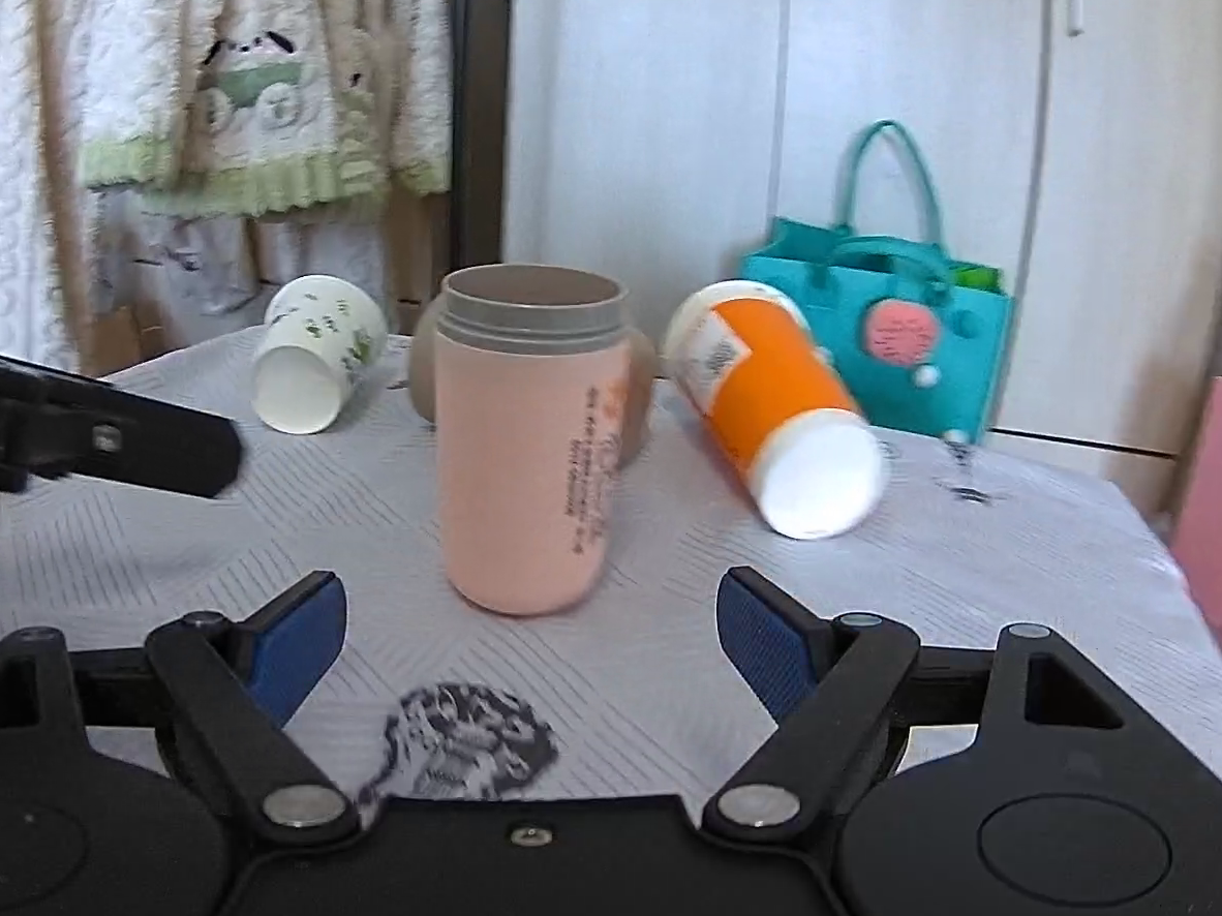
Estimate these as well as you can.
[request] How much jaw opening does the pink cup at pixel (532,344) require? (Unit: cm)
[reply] About 5.9cm.
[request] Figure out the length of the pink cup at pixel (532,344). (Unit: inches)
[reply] Best guess, 4.7in.
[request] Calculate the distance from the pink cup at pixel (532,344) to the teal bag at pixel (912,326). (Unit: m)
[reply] 0.634m
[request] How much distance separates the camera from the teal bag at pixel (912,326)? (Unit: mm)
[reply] 716mm or so.
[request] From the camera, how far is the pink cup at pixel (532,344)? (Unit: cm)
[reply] About 22.2cm from the camera.
